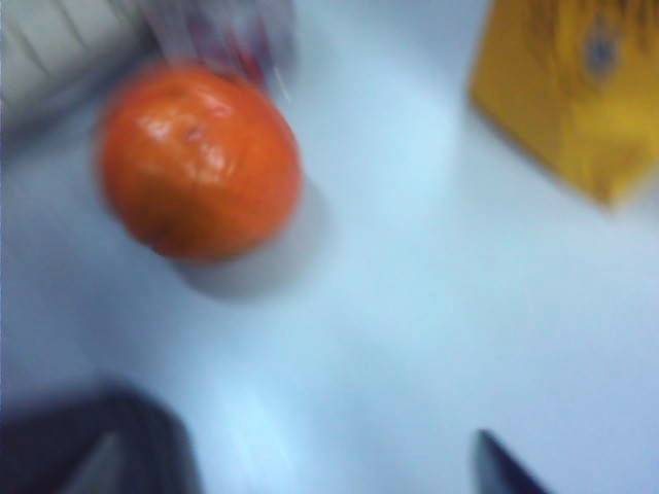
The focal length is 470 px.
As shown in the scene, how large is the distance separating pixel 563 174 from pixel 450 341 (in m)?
0.096

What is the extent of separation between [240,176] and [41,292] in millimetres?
124

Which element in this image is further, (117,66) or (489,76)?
(117,66)

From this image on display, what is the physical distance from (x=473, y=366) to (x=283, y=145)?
11.7 centimetres

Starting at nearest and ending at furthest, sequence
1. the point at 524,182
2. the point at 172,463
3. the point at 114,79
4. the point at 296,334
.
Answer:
the point at 172,463, the point at 296,334, the point at 524,182, the point at 114,79

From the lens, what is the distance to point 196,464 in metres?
0.180

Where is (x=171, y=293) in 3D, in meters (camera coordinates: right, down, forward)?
(-0.076, 0.021, 0.214)

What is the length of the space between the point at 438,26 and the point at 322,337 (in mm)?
208

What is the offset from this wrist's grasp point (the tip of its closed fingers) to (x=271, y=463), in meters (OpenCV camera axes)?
(-0.016, 0.044, 0.084)

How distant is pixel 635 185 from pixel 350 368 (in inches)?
6.02

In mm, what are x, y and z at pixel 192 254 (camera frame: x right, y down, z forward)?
(-55, 2, 176)

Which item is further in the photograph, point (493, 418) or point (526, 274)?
point (526, 274)

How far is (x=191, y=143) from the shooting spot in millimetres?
160

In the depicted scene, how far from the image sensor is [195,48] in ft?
0.738

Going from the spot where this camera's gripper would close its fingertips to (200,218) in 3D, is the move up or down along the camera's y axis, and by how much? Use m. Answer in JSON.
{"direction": "up", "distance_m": 0.048}

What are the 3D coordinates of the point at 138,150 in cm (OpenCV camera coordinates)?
(-6.8, -3.3, 15.9)

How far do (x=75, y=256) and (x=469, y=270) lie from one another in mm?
186

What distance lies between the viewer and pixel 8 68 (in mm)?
230

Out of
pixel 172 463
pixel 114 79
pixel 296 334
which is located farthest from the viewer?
pixel 114 79

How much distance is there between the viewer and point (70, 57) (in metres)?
0.237

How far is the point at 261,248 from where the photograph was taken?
0.223m

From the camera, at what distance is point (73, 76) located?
9.40 inches

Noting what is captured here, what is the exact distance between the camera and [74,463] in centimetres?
8.1

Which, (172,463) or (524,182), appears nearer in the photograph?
(172,463)

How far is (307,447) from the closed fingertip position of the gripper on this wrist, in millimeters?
94

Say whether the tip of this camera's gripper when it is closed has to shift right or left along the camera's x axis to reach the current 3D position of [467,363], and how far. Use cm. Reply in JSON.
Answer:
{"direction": "right", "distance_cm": 6.3}

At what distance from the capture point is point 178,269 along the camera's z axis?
0.220 m
